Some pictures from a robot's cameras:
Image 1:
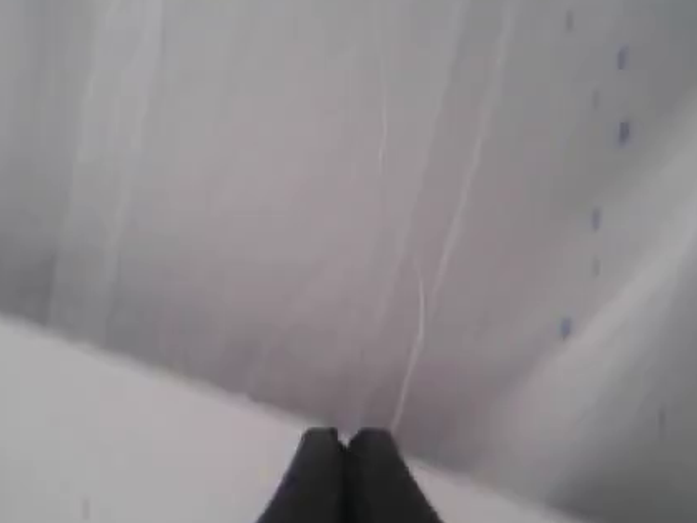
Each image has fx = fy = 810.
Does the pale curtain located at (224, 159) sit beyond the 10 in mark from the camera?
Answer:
yes
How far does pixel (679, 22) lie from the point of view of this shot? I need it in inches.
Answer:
I'd say 28.6 in.
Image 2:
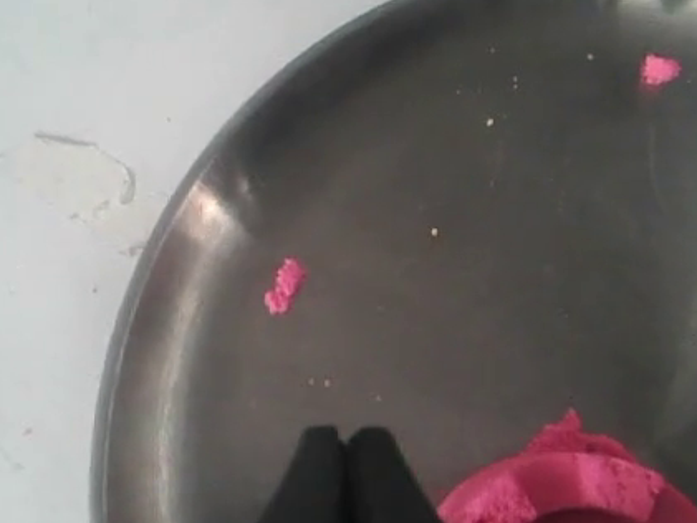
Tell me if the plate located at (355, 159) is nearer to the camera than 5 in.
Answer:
no
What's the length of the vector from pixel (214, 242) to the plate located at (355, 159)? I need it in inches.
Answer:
Somewhere around 1.8 in.
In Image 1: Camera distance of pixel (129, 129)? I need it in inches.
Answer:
Around 31.2 in.
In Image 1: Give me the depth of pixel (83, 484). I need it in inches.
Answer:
The camera is 21.0 in from pixel (83, 484).
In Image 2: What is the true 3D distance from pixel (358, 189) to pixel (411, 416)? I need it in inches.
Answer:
It comes to 2.5 in.
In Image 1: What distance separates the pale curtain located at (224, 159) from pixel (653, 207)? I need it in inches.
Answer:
My estimate is 16.2 in.
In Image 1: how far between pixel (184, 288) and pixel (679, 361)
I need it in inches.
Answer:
roughly 19.6 in
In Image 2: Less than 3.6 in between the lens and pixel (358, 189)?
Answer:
no
